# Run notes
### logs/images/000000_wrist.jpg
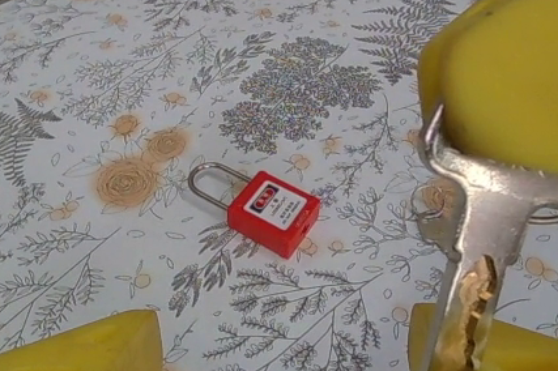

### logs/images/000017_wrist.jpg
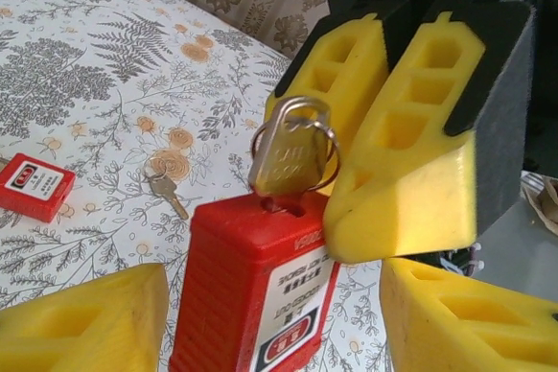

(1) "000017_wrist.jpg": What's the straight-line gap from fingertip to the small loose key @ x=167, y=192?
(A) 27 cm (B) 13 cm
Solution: A
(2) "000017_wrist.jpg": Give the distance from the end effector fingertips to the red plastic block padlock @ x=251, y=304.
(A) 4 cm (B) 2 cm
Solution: B
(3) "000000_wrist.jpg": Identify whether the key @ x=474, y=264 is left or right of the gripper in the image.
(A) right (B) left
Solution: A
